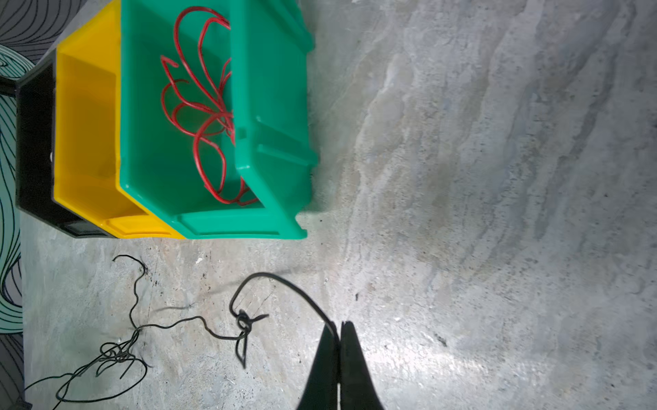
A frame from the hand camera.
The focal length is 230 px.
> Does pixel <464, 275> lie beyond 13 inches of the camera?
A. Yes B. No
B
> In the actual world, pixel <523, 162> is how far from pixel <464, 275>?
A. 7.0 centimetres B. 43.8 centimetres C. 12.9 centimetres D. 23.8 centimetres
A
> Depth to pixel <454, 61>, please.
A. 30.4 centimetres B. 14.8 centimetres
B
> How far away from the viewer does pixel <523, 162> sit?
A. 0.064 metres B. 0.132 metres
B
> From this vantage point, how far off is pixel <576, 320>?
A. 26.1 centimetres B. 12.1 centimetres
B
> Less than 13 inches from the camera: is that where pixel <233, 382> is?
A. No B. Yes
B
